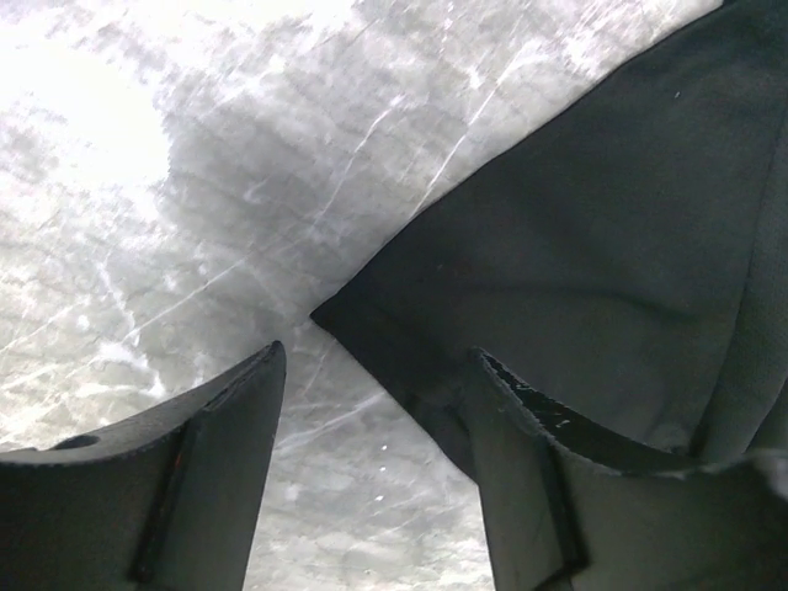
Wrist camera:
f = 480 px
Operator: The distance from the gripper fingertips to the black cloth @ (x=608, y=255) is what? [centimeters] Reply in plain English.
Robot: Distance from the claw tips to the black cloth @ (x=608, y=255) is estimated at 8.6 cm.
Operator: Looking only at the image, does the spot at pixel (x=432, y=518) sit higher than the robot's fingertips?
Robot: No.
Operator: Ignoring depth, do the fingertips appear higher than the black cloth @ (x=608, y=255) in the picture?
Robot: No.
